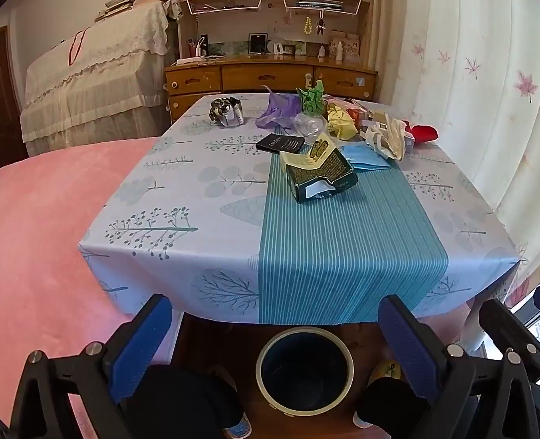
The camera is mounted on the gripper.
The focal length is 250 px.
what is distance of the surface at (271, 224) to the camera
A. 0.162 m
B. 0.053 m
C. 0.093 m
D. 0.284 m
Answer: D.
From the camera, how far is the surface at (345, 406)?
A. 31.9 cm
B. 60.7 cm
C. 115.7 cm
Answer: B.
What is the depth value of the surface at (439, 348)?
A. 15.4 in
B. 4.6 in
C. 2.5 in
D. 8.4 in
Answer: C.
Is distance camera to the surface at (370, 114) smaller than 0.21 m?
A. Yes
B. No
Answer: B.
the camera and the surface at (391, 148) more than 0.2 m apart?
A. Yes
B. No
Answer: A.
